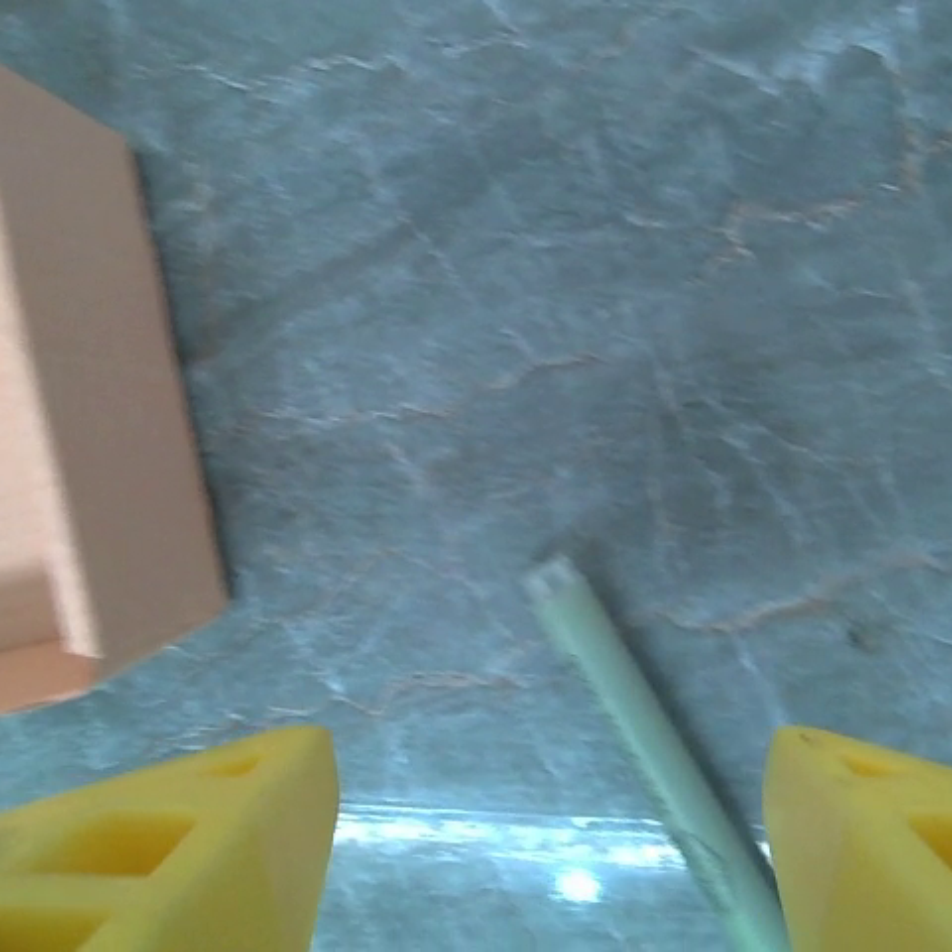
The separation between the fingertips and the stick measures six centimetres.
